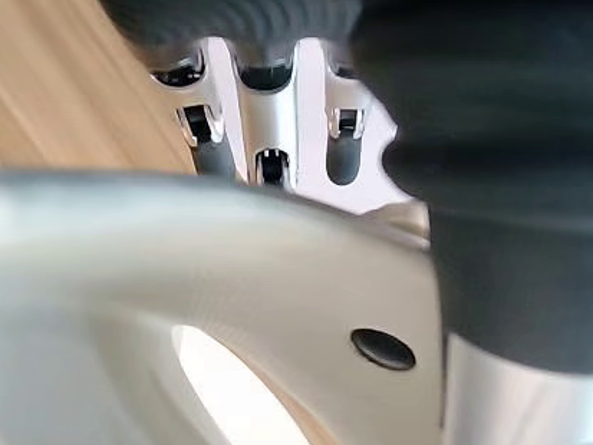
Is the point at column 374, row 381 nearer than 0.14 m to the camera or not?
yep

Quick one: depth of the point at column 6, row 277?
about 0.111 m

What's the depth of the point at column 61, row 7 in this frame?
about 0.144 m

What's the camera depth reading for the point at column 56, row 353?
about 0.129 m

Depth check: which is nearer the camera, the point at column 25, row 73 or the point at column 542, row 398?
the point at column 542, row 398

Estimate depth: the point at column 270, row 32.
about 0.081 m

